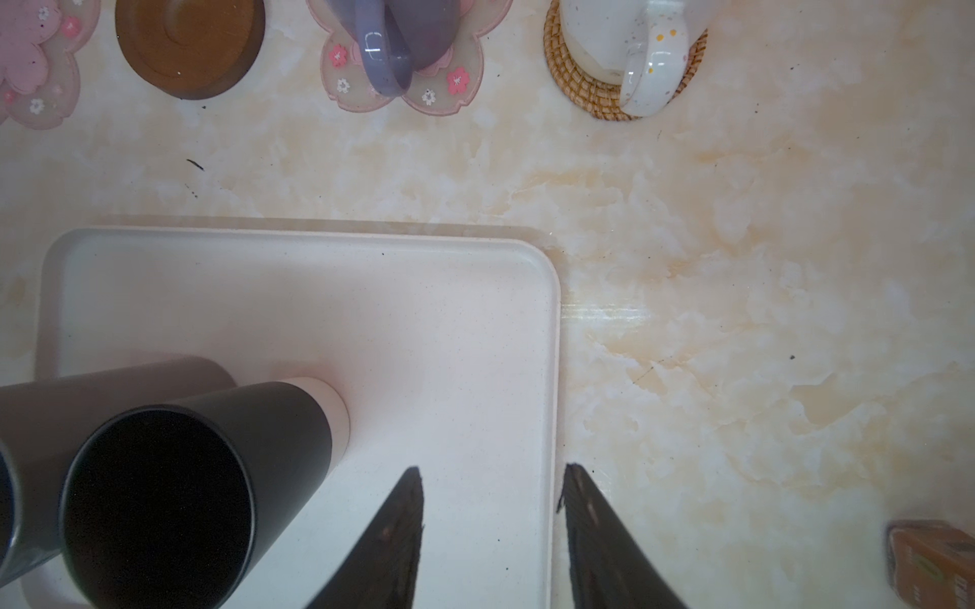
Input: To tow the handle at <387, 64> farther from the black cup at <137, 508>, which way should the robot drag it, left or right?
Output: Right
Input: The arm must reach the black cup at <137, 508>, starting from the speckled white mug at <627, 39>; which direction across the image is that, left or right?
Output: Left
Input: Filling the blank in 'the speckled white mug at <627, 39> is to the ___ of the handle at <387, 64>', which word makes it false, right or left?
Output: Left
